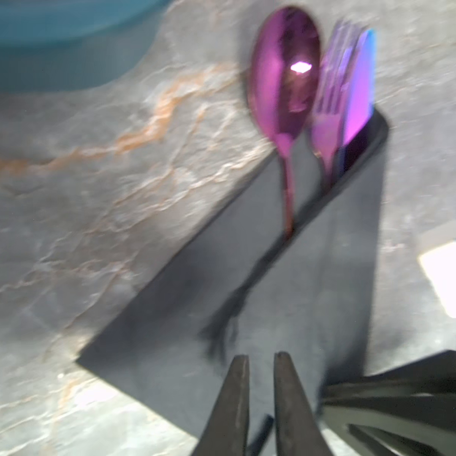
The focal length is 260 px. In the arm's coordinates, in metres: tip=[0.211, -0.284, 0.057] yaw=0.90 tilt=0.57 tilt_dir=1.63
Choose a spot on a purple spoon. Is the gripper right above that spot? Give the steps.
Purple spoon: pixel (286, 56)
Where the gripper would land: (218, 322)
Error right in the image ≈ 0.028 m
Error up in the image ≈ 0.119 m
Image right, in the arm's axes = (cos(yaw), sin(yaw)) = (cos(0.90), sin(0.90)) = (0.622, 0.783)
Image up, in the arm's axes = (-sin(yaw), cos(yaw)) = (-0.783, 0.622)
Move = error right × image right + error up × image up = 0.028 × (0.622, 0.783) + 0.119 × (-0.783, 0.622) = (-0.076, 0.096) m
New position = tip + move = (0.211, -0.284) + (-0.076, 0.096) = (0.135, -0.188) m
Length of the move = √((-0.076)² + 0.096²) = 0.122 m
Lined up (within 0.02 m)? 0.122 ≥ 0.02, so no
